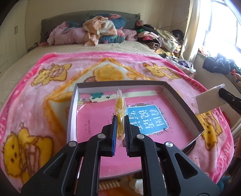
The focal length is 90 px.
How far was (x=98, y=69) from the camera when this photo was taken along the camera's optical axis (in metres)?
0.39

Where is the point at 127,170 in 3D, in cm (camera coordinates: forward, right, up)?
(12.2, 1.3, -12.9)

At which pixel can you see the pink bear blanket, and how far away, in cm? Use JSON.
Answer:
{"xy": [45, 93], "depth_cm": 23.3}

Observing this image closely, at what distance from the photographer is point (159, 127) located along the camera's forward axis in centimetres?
20.0

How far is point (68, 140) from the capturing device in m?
0.12

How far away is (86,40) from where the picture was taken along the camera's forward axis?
850mm

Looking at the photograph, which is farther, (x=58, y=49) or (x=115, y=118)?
(x=58, y=49)

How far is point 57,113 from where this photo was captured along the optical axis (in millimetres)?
193

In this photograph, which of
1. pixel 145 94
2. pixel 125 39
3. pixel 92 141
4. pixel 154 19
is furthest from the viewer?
pixel 154 19

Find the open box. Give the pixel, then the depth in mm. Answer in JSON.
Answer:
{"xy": [183, 104], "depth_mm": 236}

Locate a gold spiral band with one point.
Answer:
(109,184)

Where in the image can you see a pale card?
[209, 100]

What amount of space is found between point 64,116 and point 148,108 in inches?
8.59

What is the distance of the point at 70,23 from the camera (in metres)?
1.11

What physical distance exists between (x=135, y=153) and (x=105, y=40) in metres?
1.11

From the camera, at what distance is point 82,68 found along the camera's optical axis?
0.38 m

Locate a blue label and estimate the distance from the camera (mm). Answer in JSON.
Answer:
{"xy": [148, 119], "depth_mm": 214}

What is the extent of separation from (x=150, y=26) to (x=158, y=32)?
0.22m

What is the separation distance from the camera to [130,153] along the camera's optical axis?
0.06 meters

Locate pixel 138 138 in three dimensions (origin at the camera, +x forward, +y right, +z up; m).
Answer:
(0.073, 0.016, -0.036)

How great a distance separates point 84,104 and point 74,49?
0.72 m

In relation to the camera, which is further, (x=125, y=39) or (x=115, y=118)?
(x=125, y=39)
